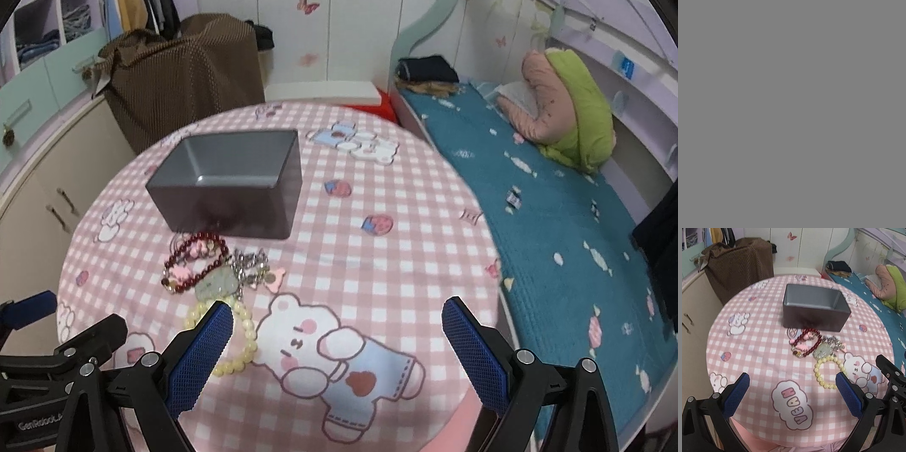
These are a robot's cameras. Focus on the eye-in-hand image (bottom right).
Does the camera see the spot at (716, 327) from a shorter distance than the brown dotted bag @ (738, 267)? yes
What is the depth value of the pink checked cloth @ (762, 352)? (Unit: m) 0.212 meters, roughly.
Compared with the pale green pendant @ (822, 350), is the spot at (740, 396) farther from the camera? no
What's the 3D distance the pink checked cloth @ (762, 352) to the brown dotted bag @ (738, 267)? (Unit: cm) That's roughly 77.6 centimeters.
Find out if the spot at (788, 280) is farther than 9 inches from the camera yes
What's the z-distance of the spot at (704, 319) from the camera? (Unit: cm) About 62.0 centimeters.
